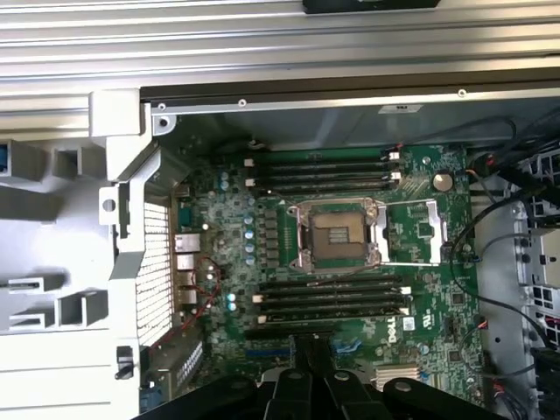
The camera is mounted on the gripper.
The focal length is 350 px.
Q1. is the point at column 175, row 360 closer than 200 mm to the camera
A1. nope

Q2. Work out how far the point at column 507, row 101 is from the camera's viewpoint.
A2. 233 mm

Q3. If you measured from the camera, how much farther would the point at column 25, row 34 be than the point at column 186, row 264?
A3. 58 mm

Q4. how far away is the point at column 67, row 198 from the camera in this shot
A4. 373 mm

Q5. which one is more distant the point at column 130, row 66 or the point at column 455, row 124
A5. the point at column 130, row 66

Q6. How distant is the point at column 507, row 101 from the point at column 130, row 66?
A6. 373 mm

